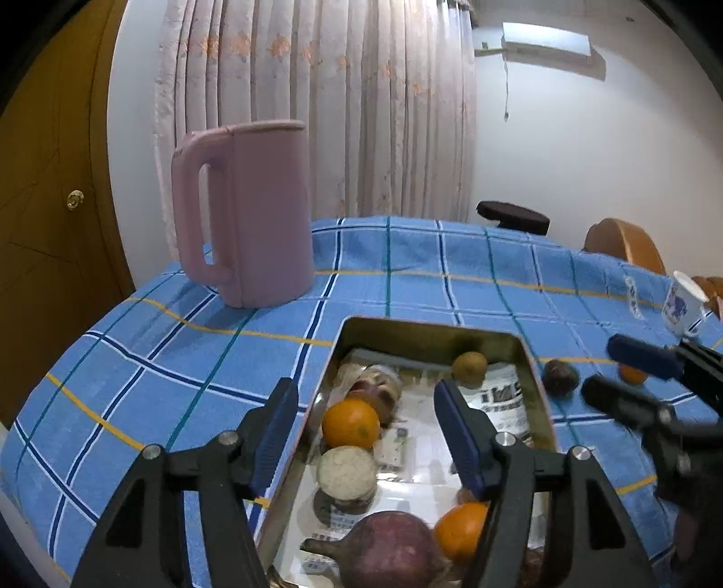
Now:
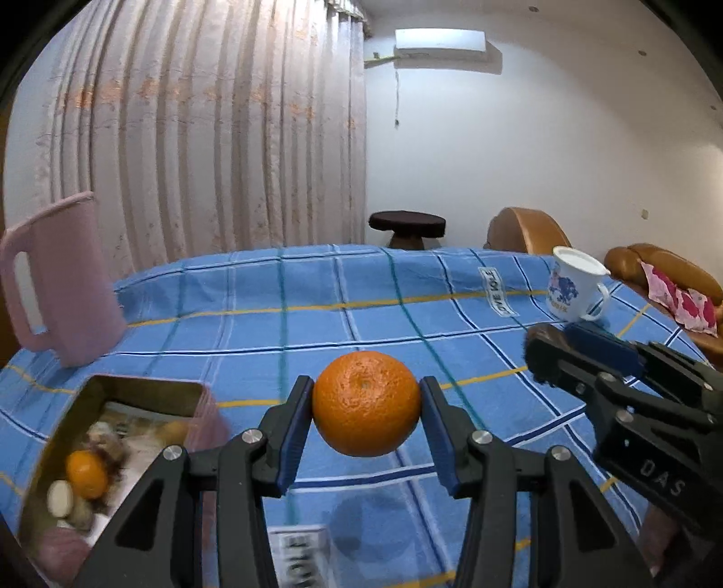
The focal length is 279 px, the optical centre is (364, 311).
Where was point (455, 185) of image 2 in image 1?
[559, 185]
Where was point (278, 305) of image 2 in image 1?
[488, 276]
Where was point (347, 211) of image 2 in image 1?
[456, 195]
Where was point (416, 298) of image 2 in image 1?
[586, 292]
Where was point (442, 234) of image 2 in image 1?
[545, 232]
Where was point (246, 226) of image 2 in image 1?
[369, 195]
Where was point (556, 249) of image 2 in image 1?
[675, 272]
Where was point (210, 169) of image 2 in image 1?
[340, 135]
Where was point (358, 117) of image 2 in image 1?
[470, 104]
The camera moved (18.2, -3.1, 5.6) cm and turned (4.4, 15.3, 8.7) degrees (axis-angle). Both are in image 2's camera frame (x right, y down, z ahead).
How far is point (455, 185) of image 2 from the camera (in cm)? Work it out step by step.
In image 1: (559, 185)
Lens distortion: too large to triangulate
Depth by eye ≈ 224.8 cm
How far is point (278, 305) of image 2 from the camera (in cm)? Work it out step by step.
In image 1: (488, 276)
Lens distortion: too large to triangulate
Depth by eye ≈ 35.5 cm
